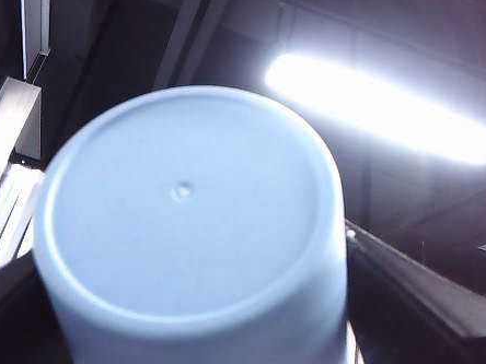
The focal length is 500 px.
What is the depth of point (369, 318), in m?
0.11
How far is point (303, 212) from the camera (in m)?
0.09
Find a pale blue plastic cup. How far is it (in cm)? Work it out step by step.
Pixel: (189, 246)
Edges: (34, 244), (344, 241)
Span in the image = √((344 − 34)² + (244 − 241)²) = 310 px
Actual span ≈ 5.5 cm
Depth = focal length × actual span / span in the image = 500 × 5.5 / 310 = 8.9 cm
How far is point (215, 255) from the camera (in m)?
0.08
